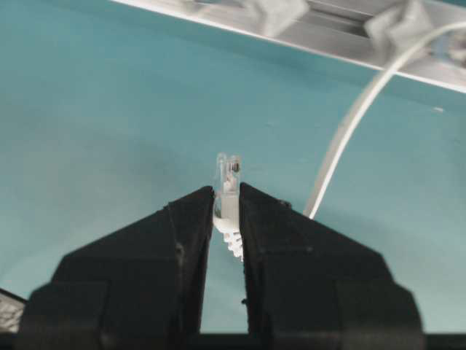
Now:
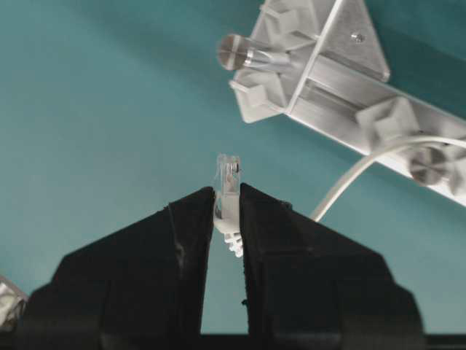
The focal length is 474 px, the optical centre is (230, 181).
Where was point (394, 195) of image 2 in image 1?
[92, 25]
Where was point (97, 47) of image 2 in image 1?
out of view
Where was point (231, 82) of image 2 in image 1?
out of view
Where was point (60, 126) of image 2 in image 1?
out of view
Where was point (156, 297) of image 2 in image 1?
on the gripper
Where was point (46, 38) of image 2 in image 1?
out of view
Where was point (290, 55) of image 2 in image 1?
out of view
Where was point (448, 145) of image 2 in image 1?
out of view
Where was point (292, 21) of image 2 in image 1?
out of view
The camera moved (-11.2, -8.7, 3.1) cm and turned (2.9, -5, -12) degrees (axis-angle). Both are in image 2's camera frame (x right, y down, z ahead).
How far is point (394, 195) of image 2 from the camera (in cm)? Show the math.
In image 1: (92, 25)
Lens distortion: small
Without the rotation = (92, 25) rotated by (-2.9, 5, 12) degrees = (169, 34)
Parallax in x = 169 - 394 = -225 px
Pixels from centre = 169 - 230 = -61 px
Depth = (focal length * move right - pixels from centre * move ahead) / parallax = (474 * (-11.2) - (-61) * 3.1) / (-225) = (-5308.8 - (-189.1)) / (-225) = -5119.7 / (-225) = 22.8 cm
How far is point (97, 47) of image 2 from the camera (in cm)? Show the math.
In image 1: out of view, so can't triangulate
Depth by eye ≈ 28.1 cm
